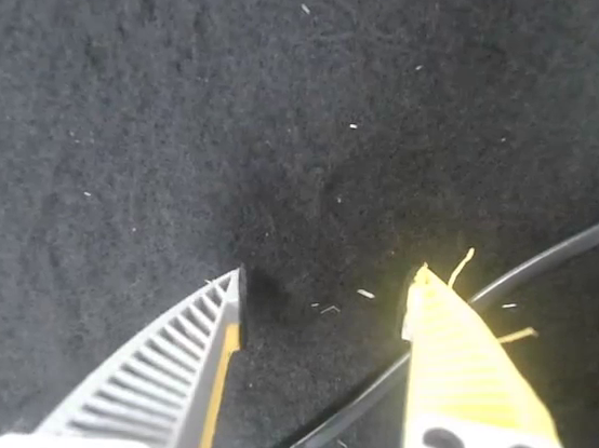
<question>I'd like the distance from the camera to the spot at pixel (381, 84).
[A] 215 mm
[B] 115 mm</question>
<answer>[B] 115 mm</answer>
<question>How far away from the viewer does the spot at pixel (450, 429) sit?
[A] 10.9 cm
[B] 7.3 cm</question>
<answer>[B] 7.3 cm</answer>
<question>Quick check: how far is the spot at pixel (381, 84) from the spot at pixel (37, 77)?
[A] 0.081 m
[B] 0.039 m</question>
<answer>[A] 0.081 m</answer>
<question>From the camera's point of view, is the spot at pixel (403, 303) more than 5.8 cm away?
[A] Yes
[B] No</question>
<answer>[A] Yes</answer>
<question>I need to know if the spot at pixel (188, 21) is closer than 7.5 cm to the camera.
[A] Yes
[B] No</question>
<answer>[B] No</answer>
